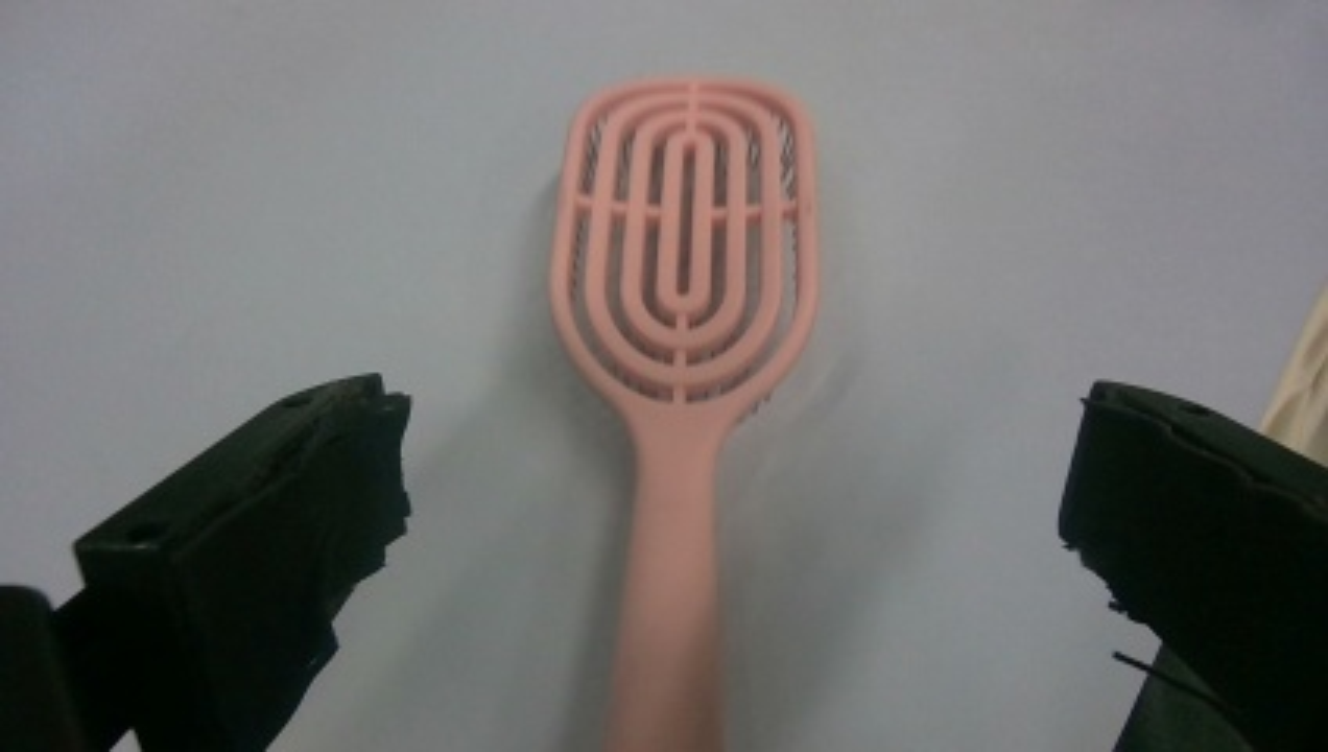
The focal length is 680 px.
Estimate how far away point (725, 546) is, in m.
0.19
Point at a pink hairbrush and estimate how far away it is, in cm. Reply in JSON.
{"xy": [684, 242], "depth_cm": 19.4}
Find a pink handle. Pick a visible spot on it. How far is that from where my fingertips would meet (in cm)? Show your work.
Where the fingertips would meet: at (722, 421), depth ≈ 11.4 cm
Pink handle: at (665, 712), depth ≈ 14.7 cm
Ahead = object depth - fingertip depth = 14.7 - 11.4 = 3.3 cm
Right of the fingertips ≈ -0.9 cm
Down from the fingertips ≈ 6.6 cm
Distance = √(ahead² + right² + down²) = √(3.3² + (-0.9)² + 6.6²) = 7.4 cm
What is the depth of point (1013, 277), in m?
0.22
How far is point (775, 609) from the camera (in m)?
0.18
